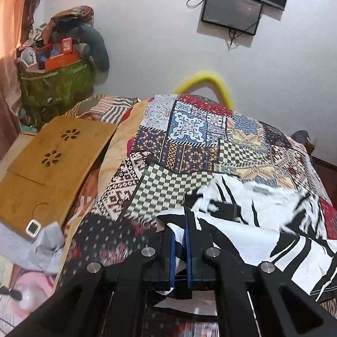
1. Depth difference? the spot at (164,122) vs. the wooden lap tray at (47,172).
By about 14.8 cm.
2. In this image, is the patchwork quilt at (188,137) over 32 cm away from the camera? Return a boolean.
True
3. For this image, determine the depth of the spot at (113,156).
52.6 cm.
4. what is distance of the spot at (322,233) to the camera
Roughly 29.2 cm.
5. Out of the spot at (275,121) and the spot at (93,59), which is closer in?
The spot at (93,59) is closest.
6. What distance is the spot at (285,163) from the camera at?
I'd say 56.9 cm.
